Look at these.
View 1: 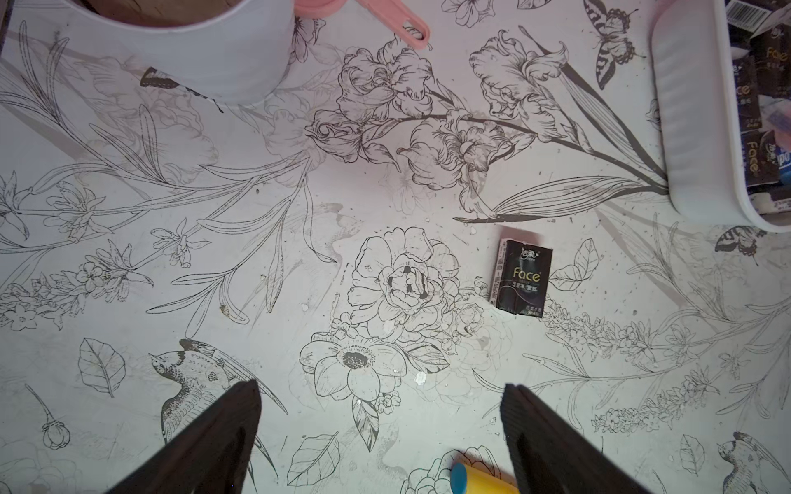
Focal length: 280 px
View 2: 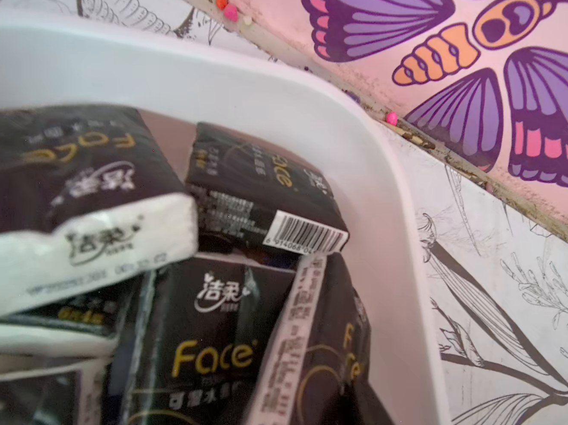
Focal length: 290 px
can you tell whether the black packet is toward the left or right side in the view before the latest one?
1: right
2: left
1
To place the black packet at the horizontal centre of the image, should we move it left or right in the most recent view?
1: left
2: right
2
